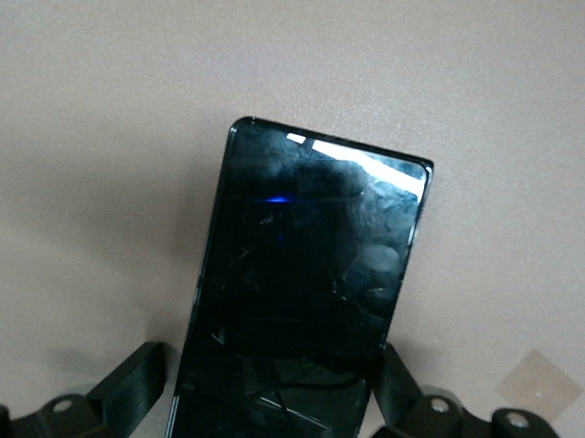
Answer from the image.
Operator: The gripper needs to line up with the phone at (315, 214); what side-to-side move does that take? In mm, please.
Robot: Right by 17mm
